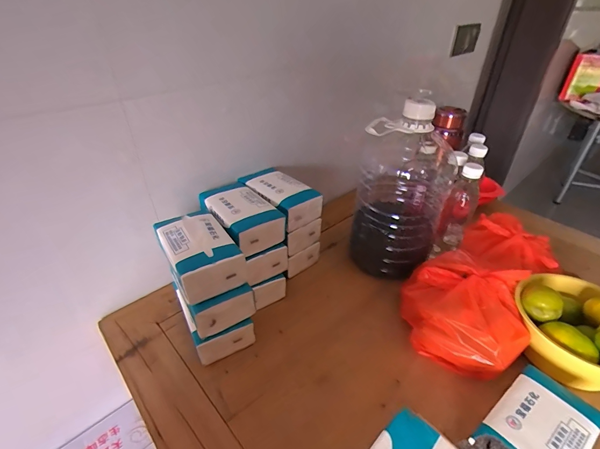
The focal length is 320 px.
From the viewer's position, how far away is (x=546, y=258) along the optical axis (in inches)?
23.40

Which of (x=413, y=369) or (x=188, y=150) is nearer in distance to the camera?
(x=413, y=369)

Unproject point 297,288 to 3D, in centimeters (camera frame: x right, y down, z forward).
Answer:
(-0.5, 12.6, 63.7)

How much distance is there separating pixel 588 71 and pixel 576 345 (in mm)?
2452

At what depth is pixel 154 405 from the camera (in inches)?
17.80

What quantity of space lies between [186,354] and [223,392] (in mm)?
88

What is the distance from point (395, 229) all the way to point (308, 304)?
0.715 ft

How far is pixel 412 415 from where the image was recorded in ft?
0.865

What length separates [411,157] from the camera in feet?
2.208

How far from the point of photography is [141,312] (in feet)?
1.939

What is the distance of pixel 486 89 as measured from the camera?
6.671ft

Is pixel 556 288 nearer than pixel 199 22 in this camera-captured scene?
No

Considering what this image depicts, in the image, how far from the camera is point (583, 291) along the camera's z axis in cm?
54.4

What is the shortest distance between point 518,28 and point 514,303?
194.9 cm

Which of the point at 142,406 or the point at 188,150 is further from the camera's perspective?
the point at 188,150

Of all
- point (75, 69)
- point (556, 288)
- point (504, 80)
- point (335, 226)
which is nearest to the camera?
point (75, 69)

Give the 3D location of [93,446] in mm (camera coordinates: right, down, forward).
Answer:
(-408, 438, 639)

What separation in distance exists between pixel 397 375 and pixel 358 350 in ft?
0.220

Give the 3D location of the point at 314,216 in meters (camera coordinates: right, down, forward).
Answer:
(0.028, -0.016, 0.621)

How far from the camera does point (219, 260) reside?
1.474 ft

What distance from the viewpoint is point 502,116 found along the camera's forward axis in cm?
209.9

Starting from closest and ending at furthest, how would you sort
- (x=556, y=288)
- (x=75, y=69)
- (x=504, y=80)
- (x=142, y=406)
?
(x=75, y=69) < (x=142, y=406) < (x=556, y=288) < (x=504, y=80)

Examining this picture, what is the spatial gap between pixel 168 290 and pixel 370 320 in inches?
15.24
